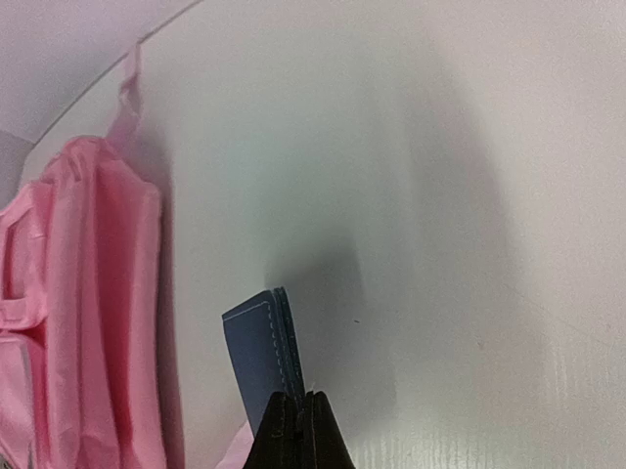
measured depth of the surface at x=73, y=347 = 6.3 inches
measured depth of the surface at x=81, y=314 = 6.8 inches
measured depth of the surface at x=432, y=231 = 6.8 inches
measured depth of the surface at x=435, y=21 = 7.8 inches
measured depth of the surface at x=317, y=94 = 9.1 inches
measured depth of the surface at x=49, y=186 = 7.7 inches
